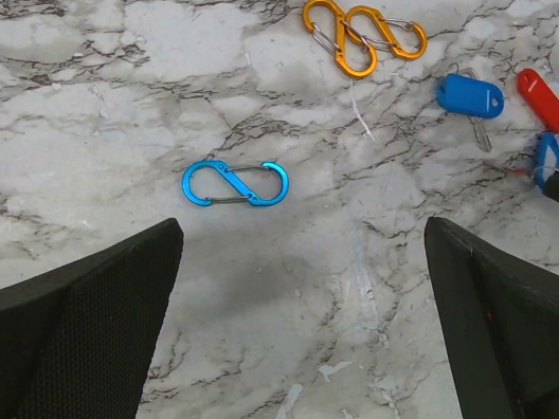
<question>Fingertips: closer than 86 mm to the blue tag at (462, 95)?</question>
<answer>No</answer>
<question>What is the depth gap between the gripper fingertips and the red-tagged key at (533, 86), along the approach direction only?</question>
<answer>12.9 cm</answer>
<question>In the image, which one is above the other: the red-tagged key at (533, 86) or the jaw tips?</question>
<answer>The red-tagged key at (533, 86)</answer>
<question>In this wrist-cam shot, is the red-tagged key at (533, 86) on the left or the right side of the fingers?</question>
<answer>Right</answer>
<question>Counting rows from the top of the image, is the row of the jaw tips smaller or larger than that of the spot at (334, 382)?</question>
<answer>Smaller</answer>
